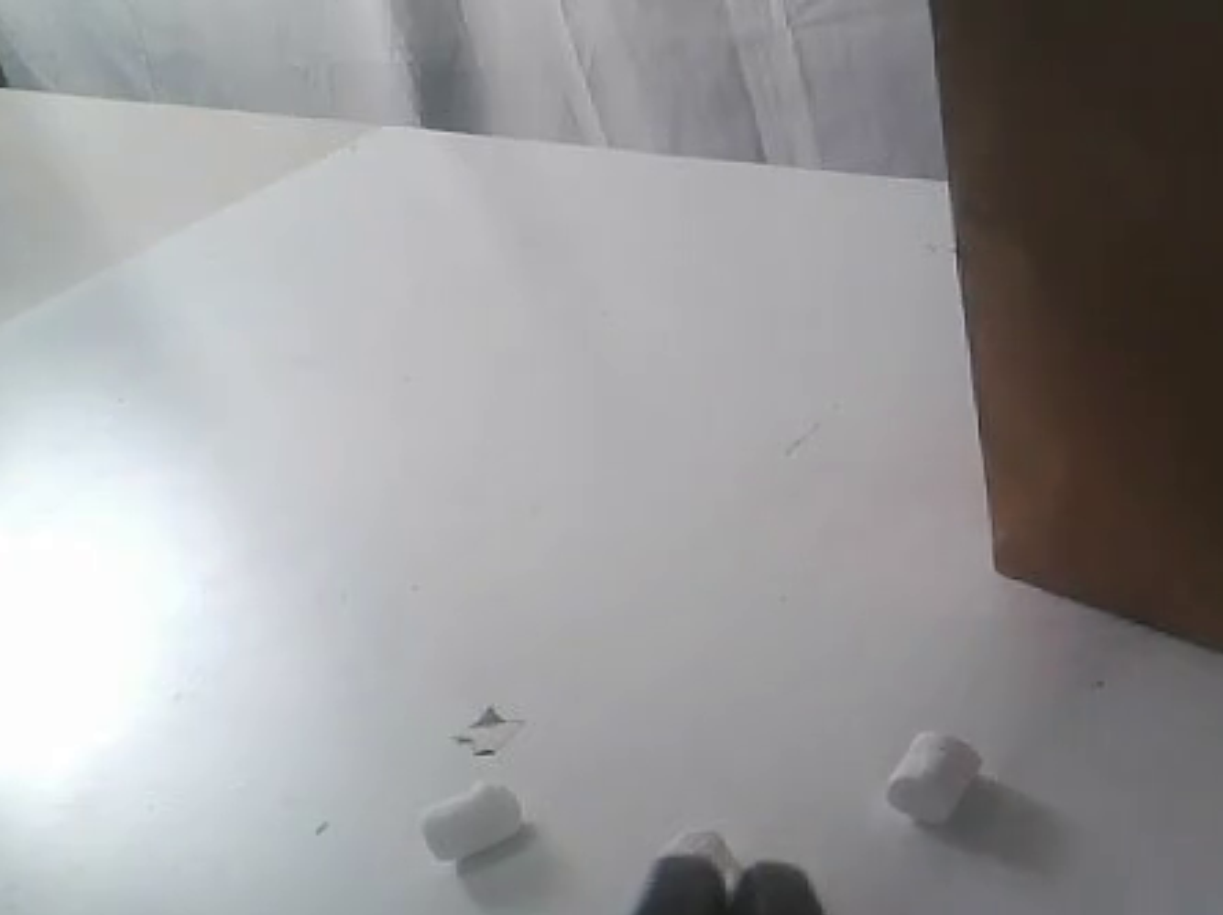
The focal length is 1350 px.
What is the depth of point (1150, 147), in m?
0.38
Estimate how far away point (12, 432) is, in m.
0.95
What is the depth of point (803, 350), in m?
0.75
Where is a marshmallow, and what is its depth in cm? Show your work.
Pixel: (938, 767)
Edges: (909, 814), (957, 740)
Span in the image = √((957 - 909)² + (814 - 740)²) = 88 px
Physical span ≈ 2.9 cm
Depth = focal length × physical span / span in the image = 1350 × 2.9 / 88 = 44.5 cm
